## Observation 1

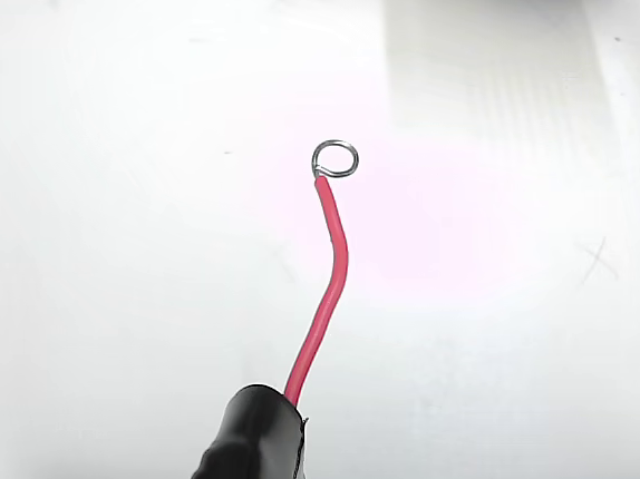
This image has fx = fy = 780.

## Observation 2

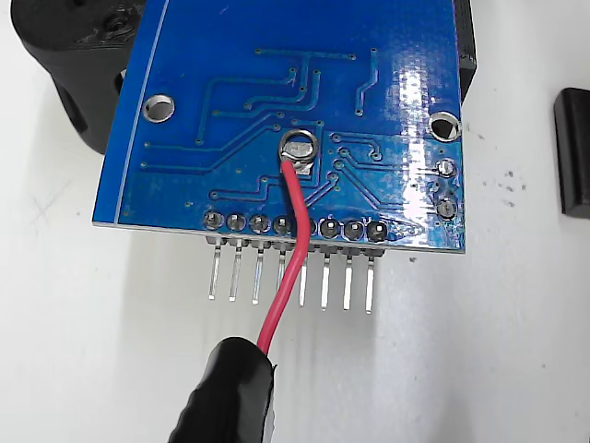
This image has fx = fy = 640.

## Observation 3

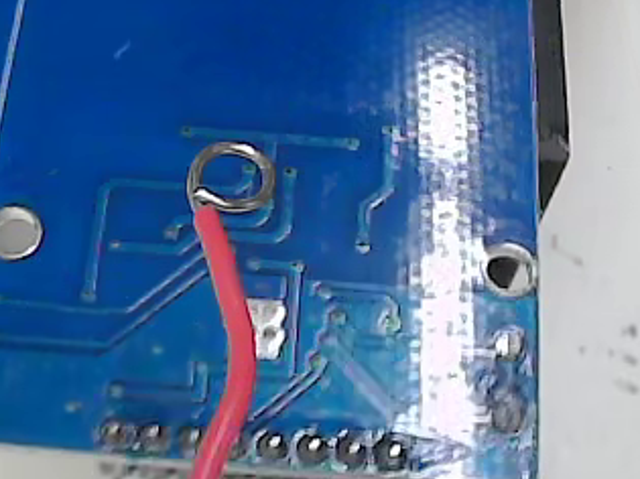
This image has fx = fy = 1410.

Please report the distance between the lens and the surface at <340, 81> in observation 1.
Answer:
Approx. 28.7 cm
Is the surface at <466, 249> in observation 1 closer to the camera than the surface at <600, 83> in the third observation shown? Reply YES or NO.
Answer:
YES
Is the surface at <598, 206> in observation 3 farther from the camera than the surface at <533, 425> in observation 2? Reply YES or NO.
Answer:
YES
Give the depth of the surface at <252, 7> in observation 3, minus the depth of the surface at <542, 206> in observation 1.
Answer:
-4.4 cm
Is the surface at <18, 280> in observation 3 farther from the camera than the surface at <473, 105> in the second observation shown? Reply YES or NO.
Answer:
NO
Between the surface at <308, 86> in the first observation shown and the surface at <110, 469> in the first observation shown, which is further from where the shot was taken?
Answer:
The surface at <308, 86> in the first observation shown
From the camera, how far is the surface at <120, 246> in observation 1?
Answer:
Approx. 25.5 cm
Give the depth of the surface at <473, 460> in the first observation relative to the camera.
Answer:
Approx. 22.2 cm
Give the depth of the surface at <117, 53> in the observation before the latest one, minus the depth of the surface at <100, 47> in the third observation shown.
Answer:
-4.3 cm
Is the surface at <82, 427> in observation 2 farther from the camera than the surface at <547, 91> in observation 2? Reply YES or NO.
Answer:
NO
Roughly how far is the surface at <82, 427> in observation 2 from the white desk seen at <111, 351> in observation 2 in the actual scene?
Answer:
Approx. 3.0 cm
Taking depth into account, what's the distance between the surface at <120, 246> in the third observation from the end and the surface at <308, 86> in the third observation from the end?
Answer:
Approx. 9.3 cm
